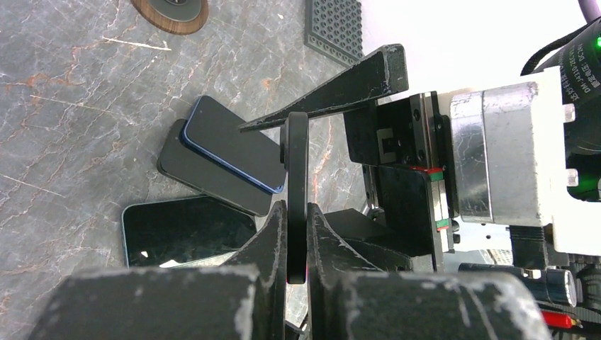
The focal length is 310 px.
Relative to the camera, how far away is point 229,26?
1.363 feet

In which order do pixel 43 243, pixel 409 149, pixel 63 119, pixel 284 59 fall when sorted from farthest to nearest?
pixel 284 59 → pixel 63 119 → pixel 43 243 → pixel 409 149

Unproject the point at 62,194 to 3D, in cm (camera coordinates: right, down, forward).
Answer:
(-21.8, 2.1, 27.2)

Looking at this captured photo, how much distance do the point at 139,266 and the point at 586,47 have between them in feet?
1.174

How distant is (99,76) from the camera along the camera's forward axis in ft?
1.000

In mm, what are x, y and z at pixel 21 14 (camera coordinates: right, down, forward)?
(-253, -139, 272)

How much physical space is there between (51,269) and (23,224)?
4.4 centimetres

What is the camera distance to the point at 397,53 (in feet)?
0.459

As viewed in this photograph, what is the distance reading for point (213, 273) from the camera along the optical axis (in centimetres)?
3.5

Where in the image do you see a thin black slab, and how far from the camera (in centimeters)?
[298,163], 11.9 centimeters

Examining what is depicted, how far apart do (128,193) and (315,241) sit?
0.913ft

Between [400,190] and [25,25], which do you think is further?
[25,25]

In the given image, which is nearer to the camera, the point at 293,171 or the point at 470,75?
the point at 293,171

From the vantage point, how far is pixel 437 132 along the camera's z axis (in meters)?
0.142

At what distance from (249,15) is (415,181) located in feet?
1.308

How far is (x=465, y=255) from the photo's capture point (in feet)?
2.500

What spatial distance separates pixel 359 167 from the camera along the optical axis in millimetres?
554

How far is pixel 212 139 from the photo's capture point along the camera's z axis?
0.355 meters
